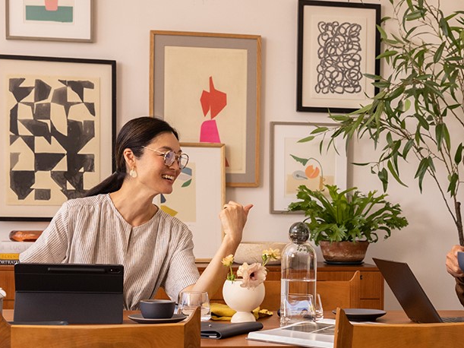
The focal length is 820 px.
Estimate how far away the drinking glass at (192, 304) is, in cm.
221.5
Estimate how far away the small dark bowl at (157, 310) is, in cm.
205.3
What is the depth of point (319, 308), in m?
2.379
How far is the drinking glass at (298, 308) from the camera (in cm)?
230.1
